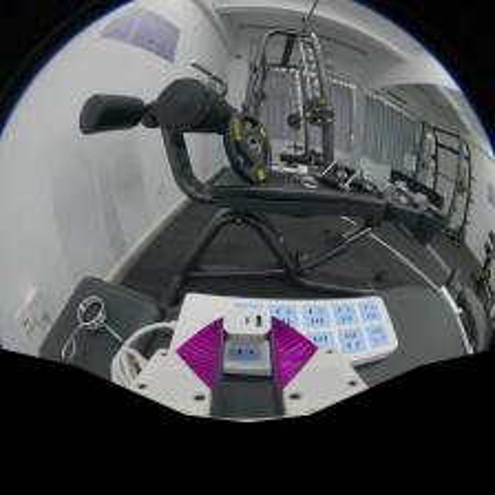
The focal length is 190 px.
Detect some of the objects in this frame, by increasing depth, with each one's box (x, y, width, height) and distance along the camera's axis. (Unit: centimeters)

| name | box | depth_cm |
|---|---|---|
| white power strip | [170, 294, 228, 73] | 20.6 |
| black weight plate | [223, 113, 49, 70] | 54.9 |
| black weight bench | [80, 80, 362, 229] | 57.7 |
| dumbbell | [362, 172, 11, 20] | 68.6 |
| black weight plate | [305, 97, 29, 31] | 143.7 |
| black weight bench | [278, 152, 45, 14] | 234.7 |
| black weight plate | [287, 113, 14, 17] | 263.5 |
| gray curtain | [261, 71, 93, 81] | 322.1 |

